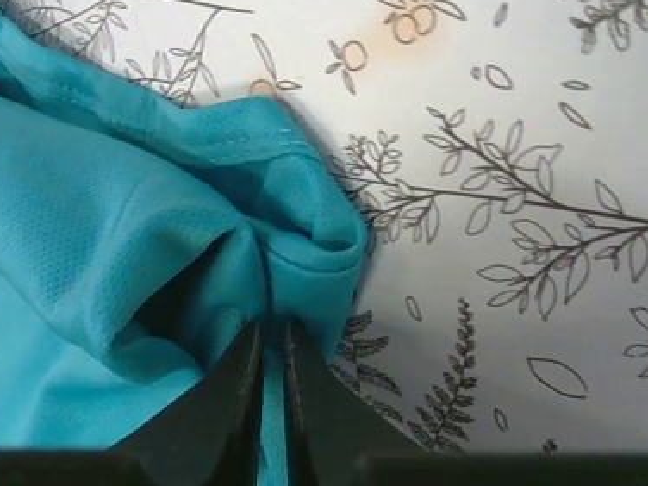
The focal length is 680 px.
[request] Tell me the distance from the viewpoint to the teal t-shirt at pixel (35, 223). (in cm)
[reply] 14.5
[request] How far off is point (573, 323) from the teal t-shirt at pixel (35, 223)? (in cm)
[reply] 11.0
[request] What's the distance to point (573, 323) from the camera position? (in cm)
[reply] 11.2
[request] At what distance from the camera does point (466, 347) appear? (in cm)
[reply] 12.7
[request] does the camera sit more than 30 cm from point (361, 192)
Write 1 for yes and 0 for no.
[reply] 0
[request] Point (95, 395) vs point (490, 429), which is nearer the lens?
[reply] point (490, 429)
